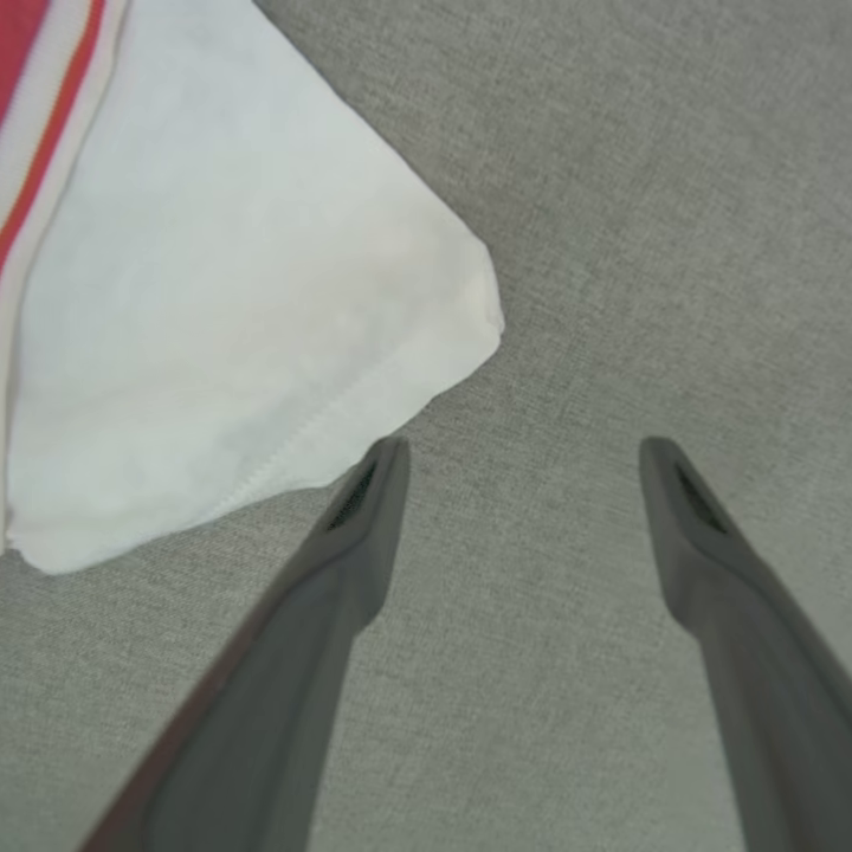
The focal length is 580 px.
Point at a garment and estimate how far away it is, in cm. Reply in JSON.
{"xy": [260, 309], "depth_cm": 14.6}
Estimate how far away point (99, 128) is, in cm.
12.9
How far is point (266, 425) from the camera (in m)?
0.15
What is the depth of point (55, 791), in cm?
18.1
